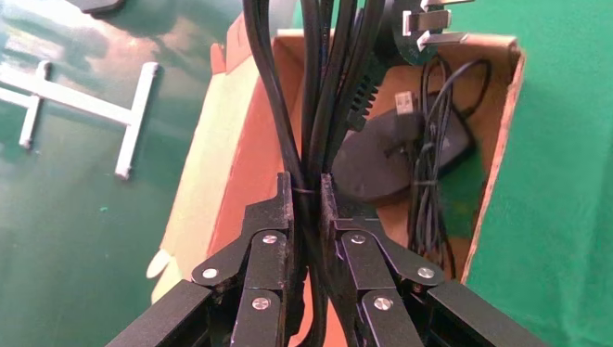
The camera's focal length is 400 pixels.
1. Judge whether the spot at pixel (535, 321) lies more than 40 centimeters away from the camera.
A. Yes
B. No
B
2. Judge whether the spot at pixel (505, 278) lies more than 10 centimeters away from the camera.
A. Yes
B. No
A
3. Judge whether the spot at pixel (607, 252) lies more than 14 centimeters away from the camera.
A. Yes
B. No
A
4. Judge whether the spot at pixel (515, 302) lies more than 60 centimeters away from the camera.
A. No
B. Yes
A
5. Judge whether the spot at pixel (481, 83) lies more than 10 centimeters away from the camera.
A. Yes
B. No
A
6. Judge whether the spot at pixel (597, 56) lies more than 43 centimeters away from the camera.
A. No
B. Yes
A
